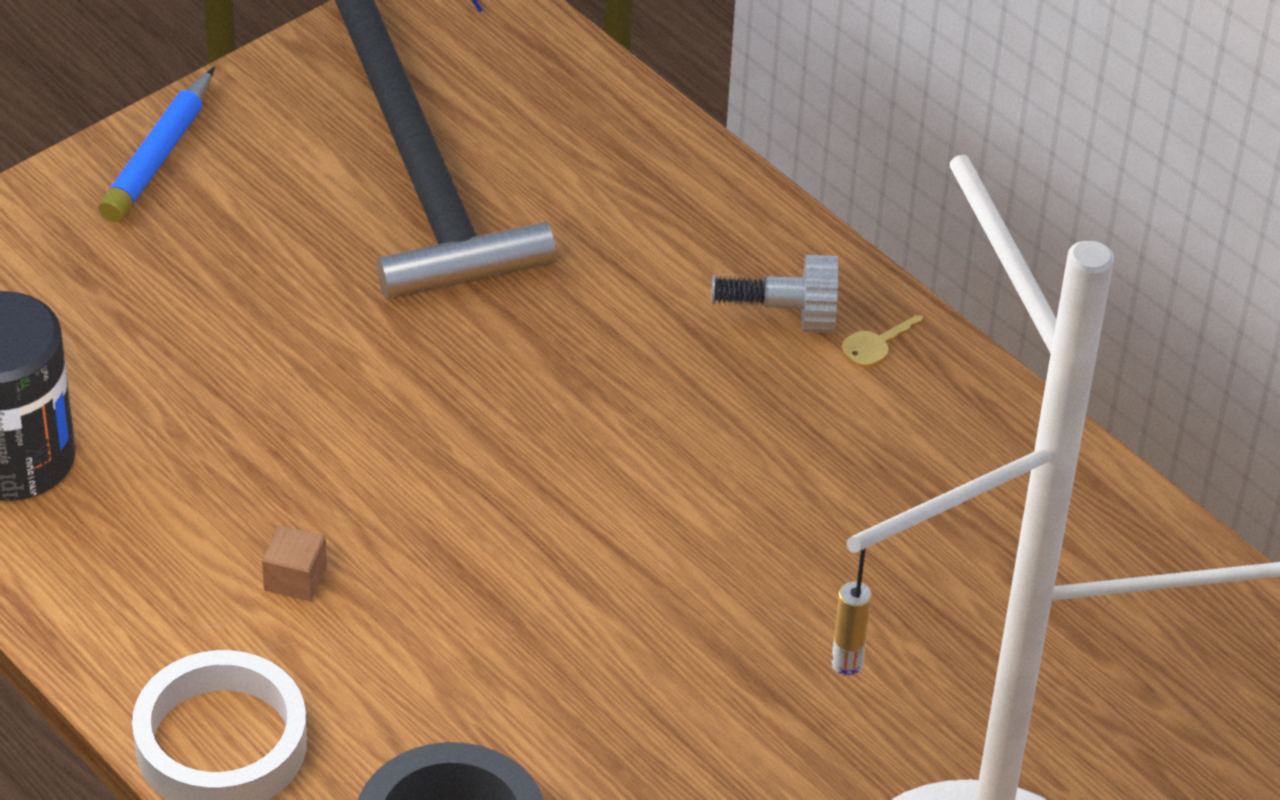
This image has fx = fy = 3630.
Does the battery seen at [851, 629] lie farther from the camera than the hammer seen at [432, 181]?
No.

Depth to point [361, 30], please. No need to be exact. Tell me briefly.
Approximately 241 centimeters.

So how far away from us is the marker seen at [154, 150] in this picture? No need to be exact. Tell me briefly.
Looks like 234 centimeters.

Let me know the depth of the key seen at [873, 344]. No need to be exact. Tell me briefly.
Around 226 centimeters.

Give the depth of point [394, 400] relative to the camera. No need to be exact. Tell me briefly.
Looks like 222 centimeters.

Figure out whether point [136, 750] or point [635, 114] is nearer the camera. Tell me briefly.
Looks like point [136, 750].

Depth reading at point [434, 174]? No need to be exact. Tell me briefly.
The depth is 232 centimeters.

